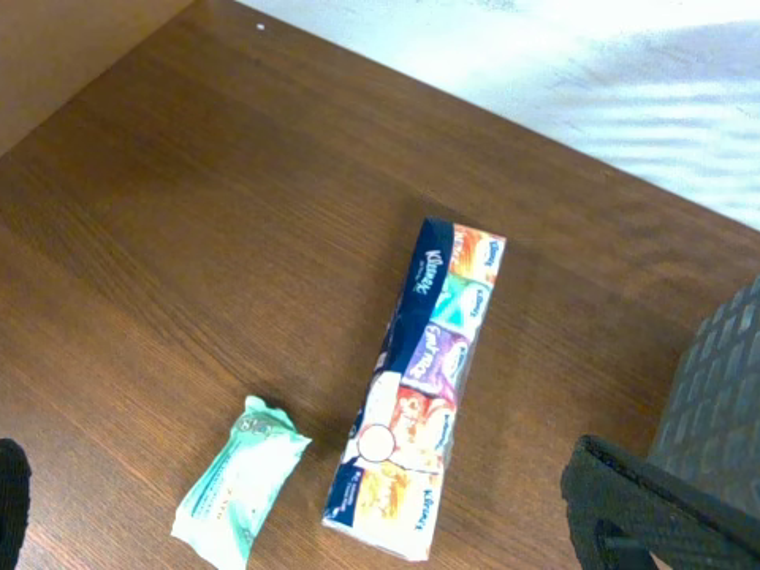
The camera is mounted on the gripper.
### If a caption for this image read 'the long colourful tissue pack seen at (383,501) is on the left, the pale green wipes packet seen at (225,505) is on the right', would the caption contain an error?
yes

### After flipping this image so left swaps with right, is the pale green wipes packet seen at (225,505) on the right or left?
right

